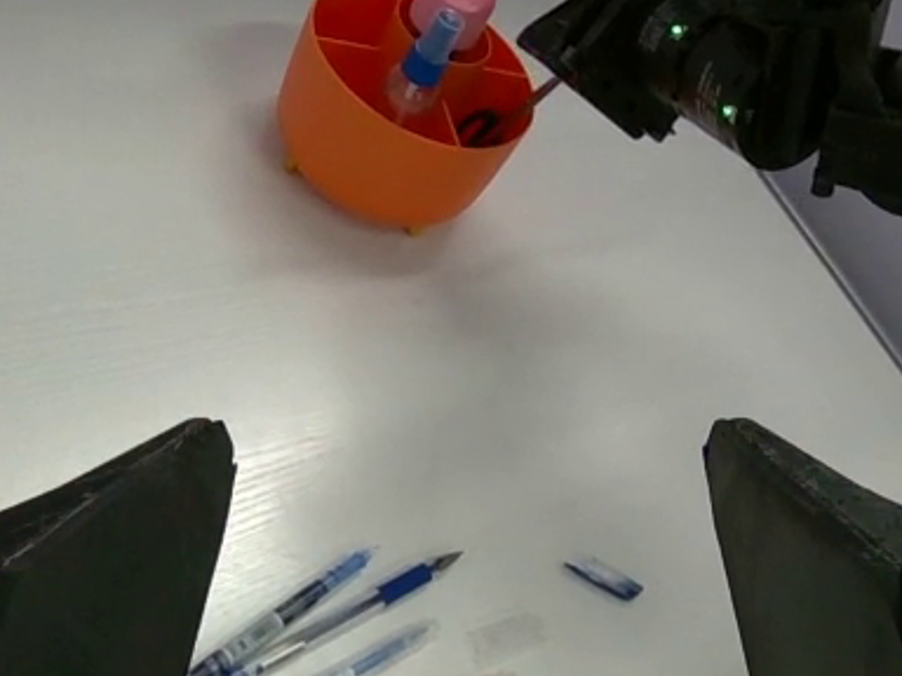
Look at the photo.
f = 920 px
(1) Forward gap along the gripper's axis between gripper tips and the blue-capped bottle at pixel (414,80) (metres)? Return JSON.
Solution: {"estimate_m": 0.34}
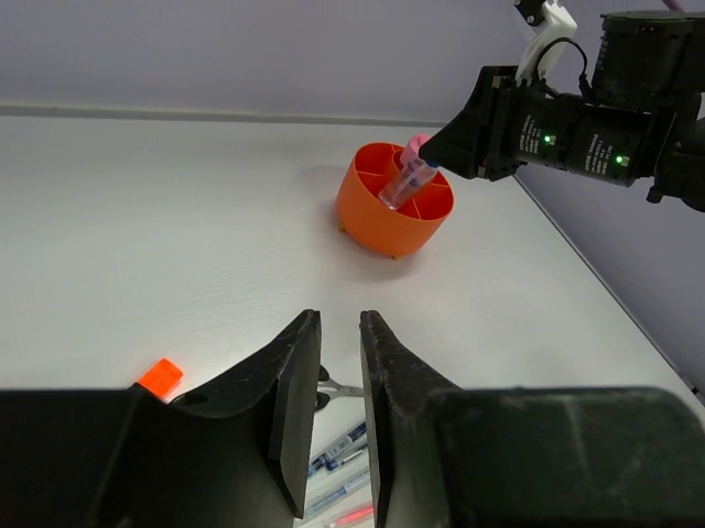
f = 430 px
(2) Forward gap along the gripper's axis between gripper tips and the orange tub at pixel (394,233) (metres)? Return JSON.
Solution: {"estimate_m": 0.30}
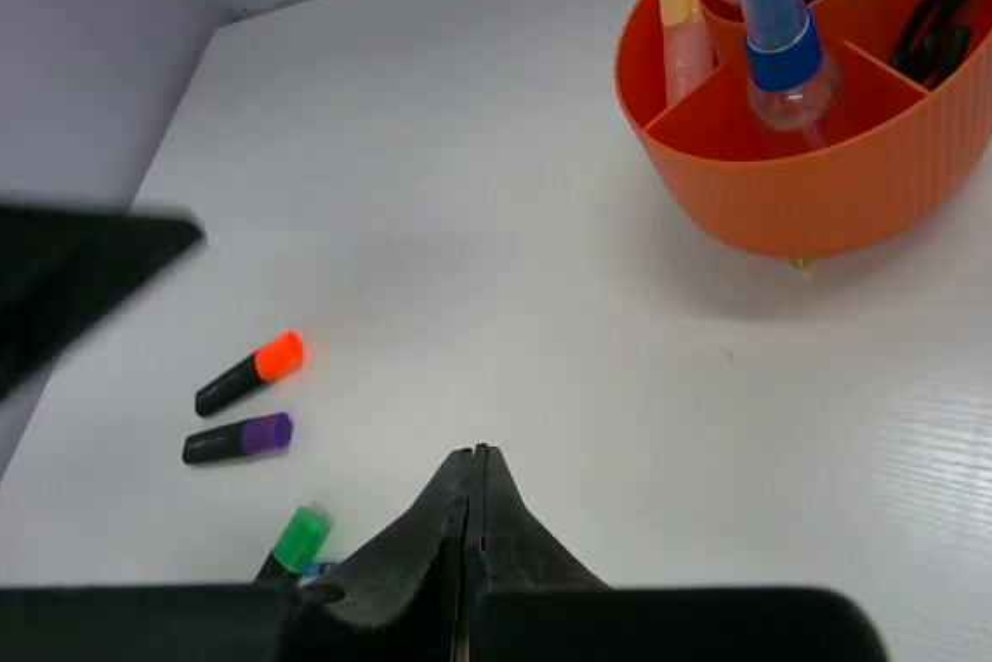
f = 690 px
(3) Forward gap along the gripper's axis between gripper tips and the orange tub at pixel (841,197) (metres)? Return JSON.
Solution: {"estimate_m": 0.14}
